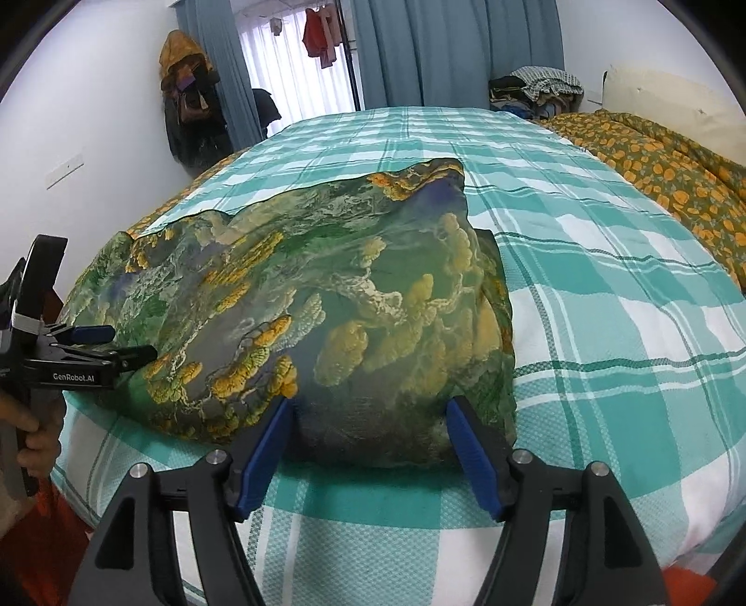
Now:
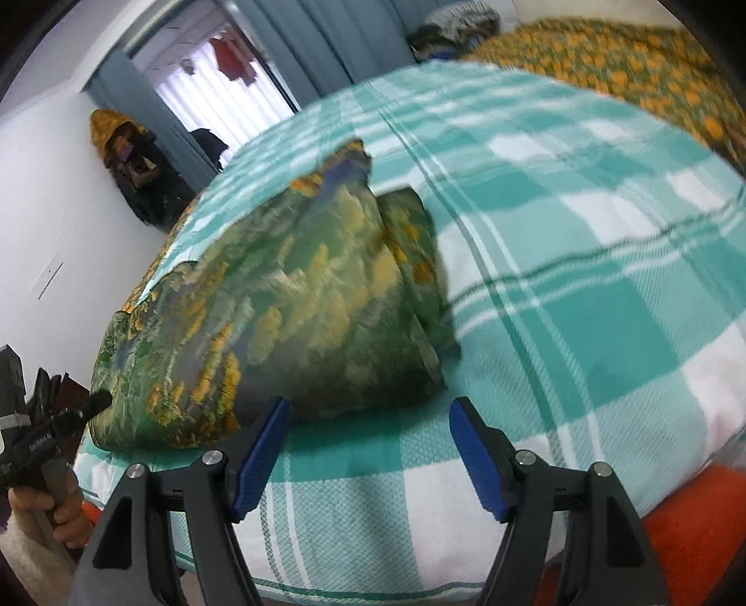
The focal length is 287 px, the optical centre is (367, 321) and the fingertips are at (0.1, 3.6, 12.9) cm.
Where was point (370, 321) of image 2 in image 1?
[468, 383]
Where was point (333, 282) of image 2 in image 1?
[436, 325]
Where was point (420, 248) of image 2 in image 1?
[505, 309]
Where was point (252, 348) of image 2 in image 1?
[320, 363]
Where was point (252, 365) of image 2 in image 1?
[317, 384]
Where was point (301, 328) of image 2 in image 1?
[393, 363]
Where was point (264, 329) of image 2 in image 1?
[340, 345]
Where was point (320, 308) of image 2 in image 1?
[418, 350]
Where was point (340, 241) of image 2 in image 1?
[447, 276]
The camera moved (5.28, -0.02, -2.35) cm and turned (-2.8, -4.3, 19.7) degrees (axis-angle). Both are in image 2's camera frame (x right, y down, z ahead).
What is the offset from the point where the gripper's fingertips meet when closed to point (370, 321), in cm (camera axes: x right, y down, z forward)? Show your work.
Same point in image 1: (468, 383)
Lens distortion: small
With the camera's turn undone = (468, 383) rotated by (2.8, 4.3, -19.7) degrees = (505, 328)
Shift in x = 505 - 370 = 135 px
Pixels from centre = 505 - 367 = 138 px
Depth = (focal length * move right - pixels from centre * move ahead) / shift = (287 * 5.28 - 138 * (-2.35)) / 135 = (1515.36 - (-324.3)) / 135 = 1839.66 / 135 = 13.6 cm
Right of the camera = (x - centre x) * depth / focal length = (370 - 367) * 13.6 / 287 = 0.1 cm
Down from the camera = (y - centre y) * depth / focal length = (321 - 321) * 13.6 / 287 = 0.0 cm
Offset = (right, down, depth) - fingertips = (0.1, 0.0, 13.6) - (0.1, 3.6, 12.9) = (0.0, -3.6, 0.7) cm
Between the fingers? no
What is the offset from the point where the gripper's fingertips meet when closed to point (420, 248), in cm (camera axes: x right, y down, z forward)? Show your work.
Same point in image 1: (505, 309)
Lens distortion: too large to triangulate
Depth: about 18.8 cm
Right of the camera: about 3.6 cm
Down from the camera: about -5.0 cm
Offset = (right, down, depth) - fingertips = (3.6, -5.0, 18.8) - (0.1, 3.6, 12.9) = (3.5, -8.6, 5.9) cm
Between the fingers? no
